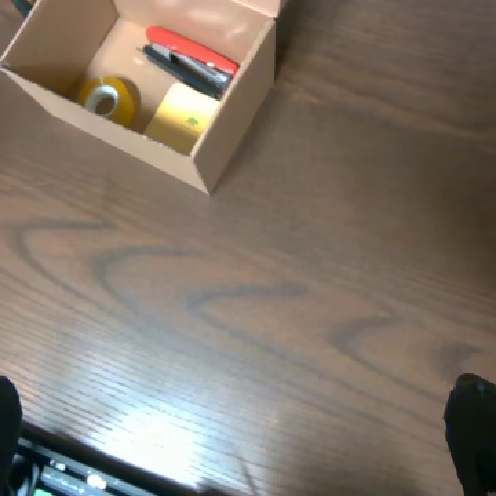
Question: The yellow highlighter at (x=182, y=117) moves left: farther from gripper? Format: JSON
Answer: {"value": true}

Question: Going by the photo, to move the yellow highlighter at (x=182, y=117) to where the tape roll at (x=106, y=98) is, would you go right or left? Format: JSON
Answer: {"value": "left"}

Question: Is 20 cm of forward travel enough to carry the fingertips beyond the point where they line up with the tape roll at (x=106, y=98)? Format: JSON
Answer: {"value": false}

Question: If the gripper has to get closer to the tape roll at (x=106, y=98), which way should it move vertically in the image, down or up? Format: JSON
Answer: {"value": "up"}

